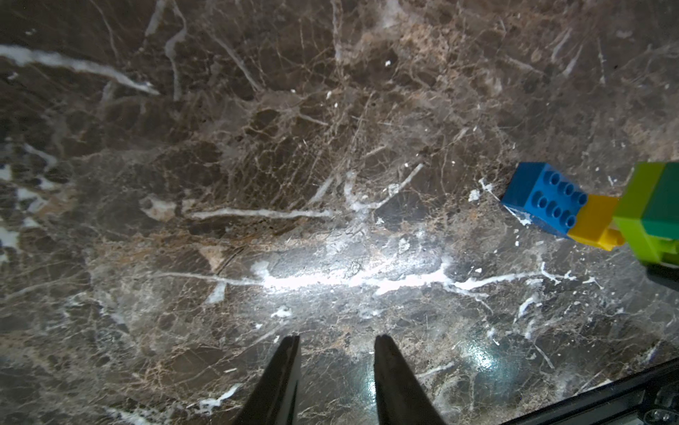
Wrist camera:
**Please state the horizontal and vertical adjustment that aligns the gripper's axis with the blue brick. Measure in millimeters. Reply in plain English.**
Correction is 139 mm right and 26 mm up.

**Measured only along the gripper's pointing direction, how far away from the fingertips is the blue brick? Measure in millimeters. Reply in plain English.**
87 mm or so.

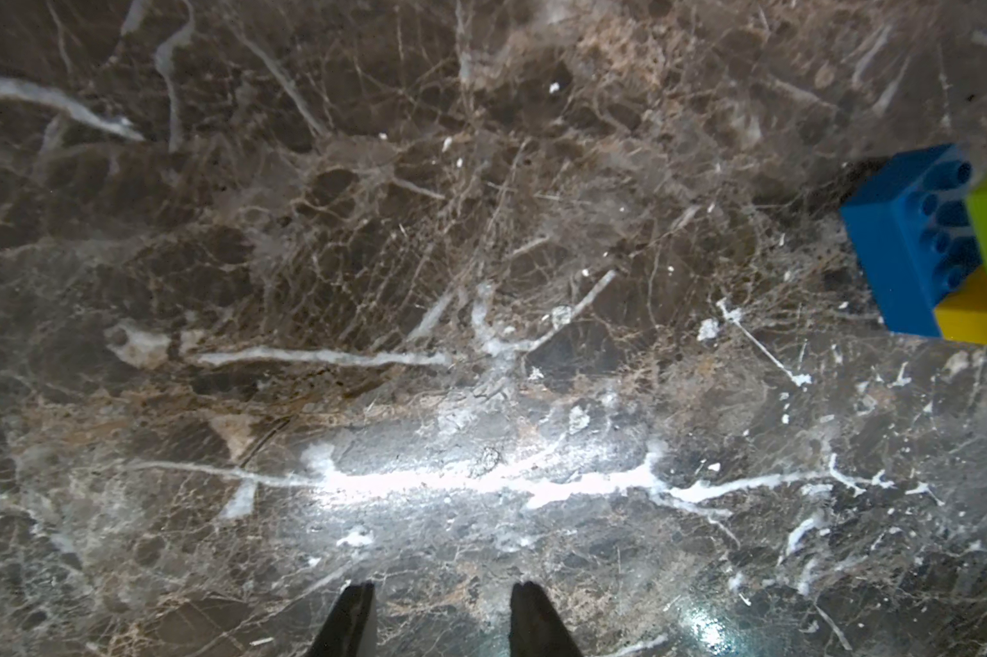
**Please state the horizontal and vertical adjustment that aligns the gripper's axis with the blue brick. Measure in millimeters. Reply in plain English.**
Correction is 169 mm right and 62 mm up.

**Measured only along the gripper's pointing direction, how far away from the fingertips is the blue brick? Measure in millimeters. Reply in plain English.**
100 mm or so.

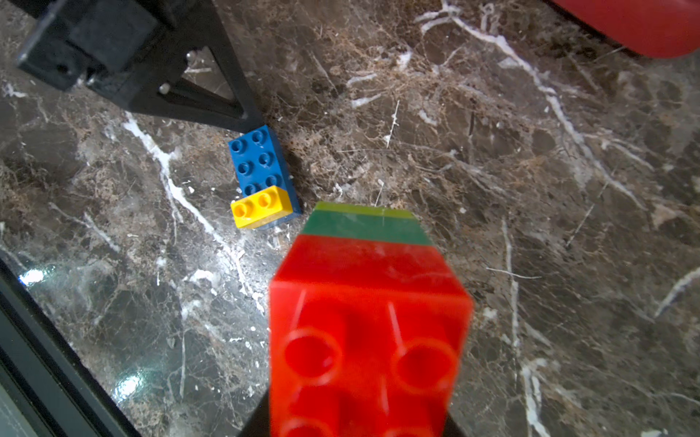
**Please state the horizontal and vertical adjustment that aligns the gripper's axis with the blue brick seen at <256, 150>. Measure in millimeters. Reply in plain English.**
Correction is 68 mm left and 49 mm up.

**Measured only along the gripper's pointing direction, how far away from the fingertips is the blue brick seen at <256, 150>? Measure in millimeters. Reply in plain English.**
113 mm or so.

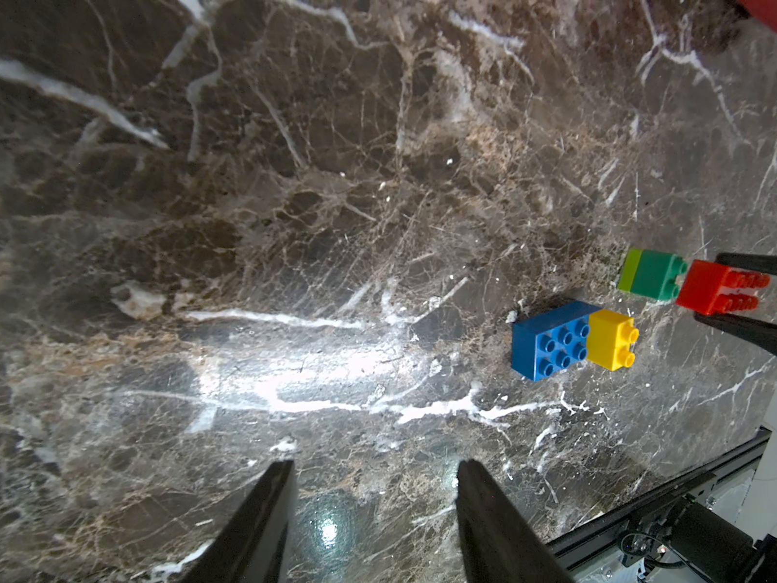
**Measured only along the gripper's pointing direction, how far away from the fingertips is the blue brick seen at <548, 338>? Measure in millimeters. Reply in plain English.**
105 mm or so.

